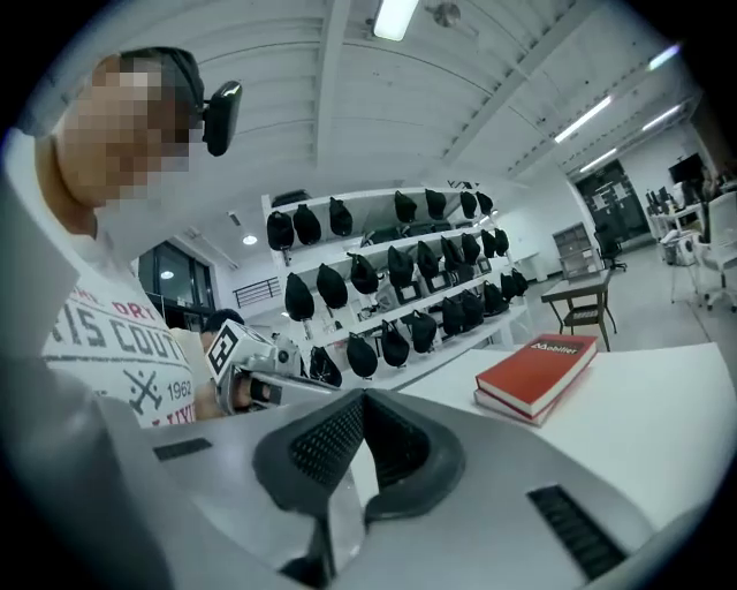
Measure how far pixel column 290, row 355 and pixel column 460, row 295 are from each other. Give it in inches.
It's about 47.5 in.
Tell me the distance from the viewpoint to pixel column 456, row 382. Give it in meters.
0.490 m, roughly.
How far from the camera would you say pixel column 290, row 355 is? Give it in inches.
Roughly 9.1 in.
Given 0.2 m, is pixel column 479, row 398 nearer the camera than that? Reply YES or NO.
NO
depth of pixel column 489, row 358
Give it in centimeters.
About 52.6 cm.
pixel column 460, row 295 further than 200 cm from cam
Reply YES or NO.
NO
